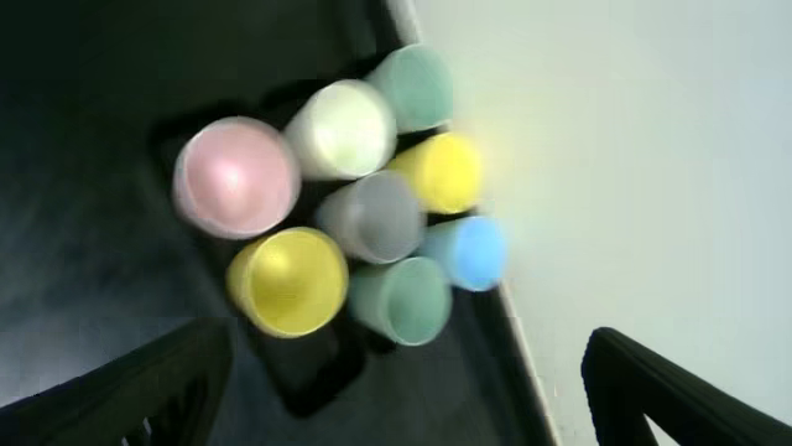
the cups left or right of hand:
Left
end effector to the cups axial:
10.4 inches
